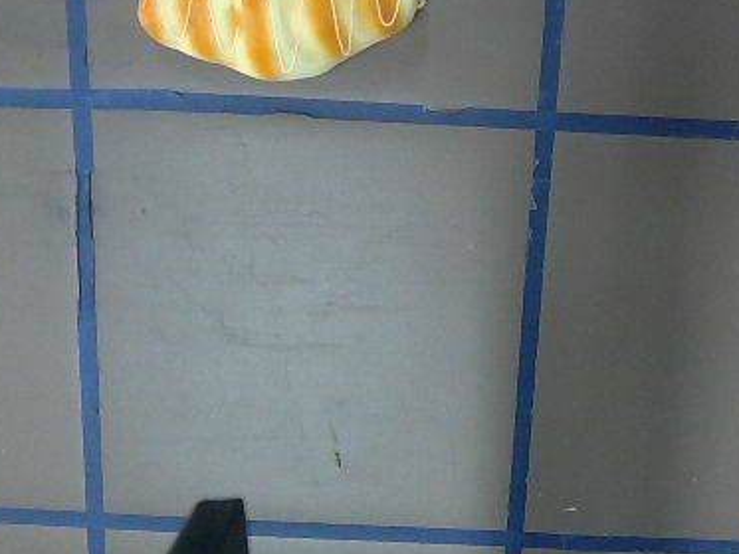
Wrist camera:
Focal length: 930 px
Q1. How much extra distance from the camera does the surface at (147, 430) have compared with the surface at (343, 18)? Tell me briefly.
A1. Just about 98 millimetres.

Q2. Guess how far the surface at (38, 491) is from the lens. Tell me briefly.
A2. Maybe 554 millimetres.

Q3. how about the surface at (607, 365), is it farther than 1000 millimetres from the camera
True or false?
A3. false

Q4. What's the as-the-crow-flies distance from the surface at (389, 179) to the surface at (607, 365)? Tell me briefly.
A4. Looks like 158 millimetres.

